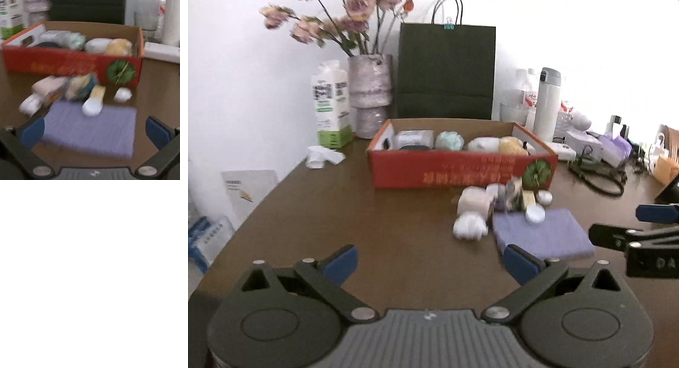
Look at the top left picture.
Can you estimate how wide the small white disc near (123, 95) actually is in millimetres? approximately 29 mm
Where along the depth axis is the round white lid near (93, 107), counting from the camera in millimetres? approximately 294 mm
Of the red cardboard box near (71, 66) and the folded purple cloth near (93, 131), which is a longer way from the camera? the red cardboard box
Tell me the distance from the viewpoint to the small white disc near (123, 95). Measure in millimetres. approximately 331 mm
